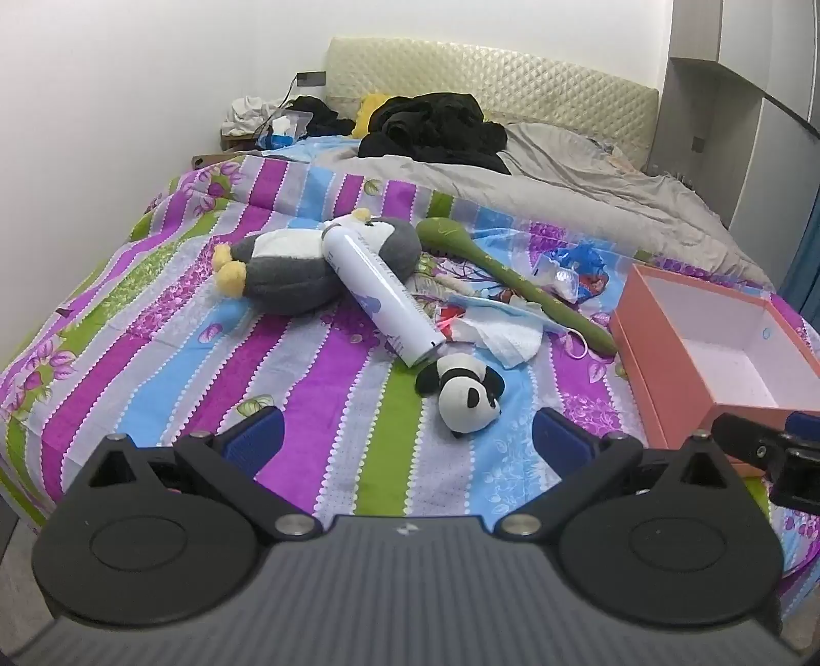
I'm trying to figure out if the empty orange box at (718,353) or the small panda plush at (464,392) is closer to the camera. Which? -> The small panda plush
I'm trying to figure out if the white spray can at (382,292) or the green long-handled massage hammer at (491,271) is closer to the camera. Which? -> The white spray can
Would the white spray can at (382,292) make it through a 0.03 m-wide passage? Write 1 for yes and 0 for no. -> 0
